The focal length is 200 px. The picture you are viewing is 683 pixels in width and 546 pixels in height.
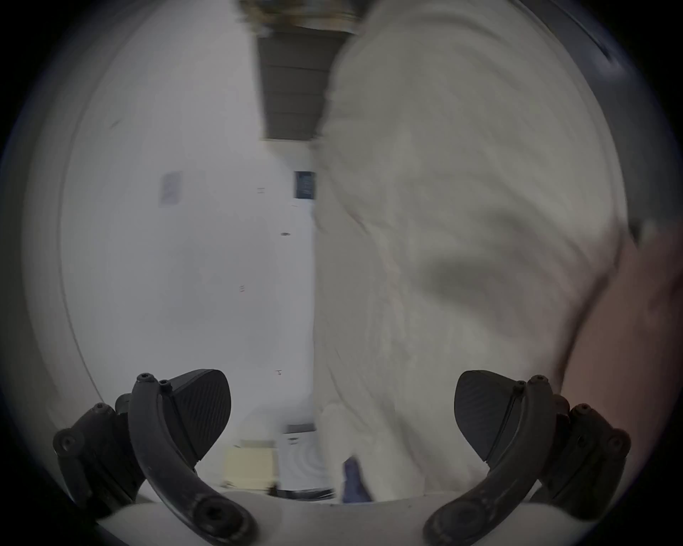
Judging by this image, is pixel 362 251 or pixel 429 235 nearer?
pixel 429 235

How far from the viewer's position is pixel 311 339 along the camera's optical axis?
1.39 metres

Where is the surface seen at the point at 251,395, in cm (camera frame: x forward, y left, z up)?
(135.4, 73.6, -99.5)

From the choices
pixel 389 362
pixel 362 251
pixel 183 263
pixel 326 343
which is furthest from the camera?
pixel 183 263

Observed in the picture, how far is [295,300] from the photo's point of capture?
1.30 meters

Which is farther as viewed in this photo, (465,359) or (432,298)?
(432,298)

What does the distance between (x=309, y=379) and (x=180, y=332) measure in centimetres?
105.8

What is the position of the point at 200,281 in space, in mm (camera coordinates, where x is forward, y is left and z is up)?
(1102, 912, -54)

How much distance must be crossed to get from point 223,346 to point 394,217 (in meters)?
1.43

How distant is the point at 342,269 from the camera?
0.60 metres

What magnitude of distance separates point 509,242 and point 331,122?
68.9 cm

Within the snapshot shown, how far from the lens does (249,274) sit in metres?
1.19

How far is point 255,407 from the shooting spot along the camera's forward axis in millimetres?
1387

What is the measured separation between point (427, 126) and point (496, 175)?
0.12 meters

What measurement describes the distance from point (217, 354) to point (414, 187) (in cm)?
156.2

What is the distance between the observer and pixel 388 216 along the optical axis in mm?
332

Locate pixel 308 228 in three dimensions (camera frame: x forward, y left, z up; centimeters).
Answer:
(123.0, 20.6, 28.1)

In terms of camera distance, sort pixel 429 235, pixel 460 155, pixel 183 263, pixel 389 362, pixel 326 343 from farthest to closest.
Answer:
pixel 183 263 → pixel 326 343 → pixel 389 362 → pixel 429 235 → pixel 460 155

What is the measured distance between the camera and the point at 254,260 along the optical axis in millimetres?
1180

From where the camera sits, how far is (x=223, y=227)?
1.08 metres

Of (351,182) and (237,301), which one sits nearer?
(351,182)

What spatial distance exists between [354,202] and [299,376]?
1.42 metres

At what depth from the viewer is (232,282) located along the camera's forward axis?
116.5cm
